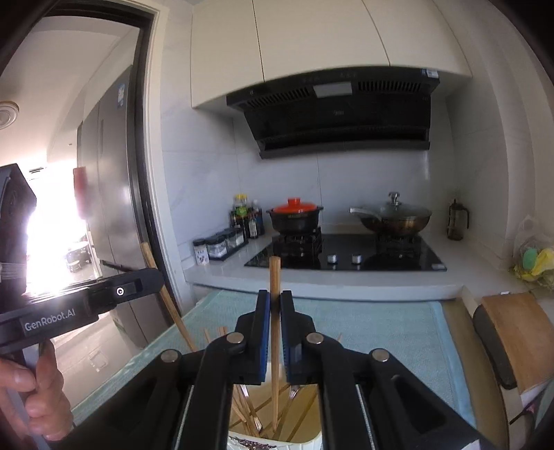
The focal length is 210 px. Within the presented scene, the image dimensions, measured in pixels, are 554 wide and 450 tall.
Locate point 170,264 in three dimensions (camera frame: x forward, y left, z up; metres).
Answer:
(0.755, 0.402, -0.096)

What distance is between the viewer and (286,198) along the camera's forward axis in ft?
3.82

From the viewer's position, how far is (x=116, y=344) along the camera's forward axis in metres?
1.36

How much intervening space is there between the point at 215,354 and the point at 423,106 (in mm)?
1048

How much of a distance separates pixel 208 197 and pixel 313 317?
28.88 inches

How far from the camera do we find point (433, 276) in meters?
0.52

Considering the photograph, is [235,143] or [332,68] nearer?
[332,68]

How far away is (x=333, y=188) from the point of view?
1.06m

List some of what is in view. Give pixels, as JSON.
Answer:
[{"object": "cream utensil holder", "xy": [282, 443]}]

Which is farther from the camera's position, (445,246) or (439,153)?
(439,153)

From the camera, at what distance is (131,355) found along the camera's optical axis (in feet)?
4.11

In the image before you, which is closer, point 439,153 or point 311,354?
point 311,354

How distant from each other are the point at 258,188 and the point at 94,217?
1109 mm

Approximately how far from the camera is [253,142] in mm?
1138

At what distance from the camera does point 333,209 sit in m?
1.09

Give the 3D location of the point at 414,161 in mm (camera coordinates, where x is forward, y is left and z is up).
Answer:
(847, -710, 394)

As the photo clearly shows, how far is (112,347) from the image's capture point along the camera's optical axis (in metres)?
1.32

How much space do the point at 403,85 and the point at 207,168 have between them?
0.95 m
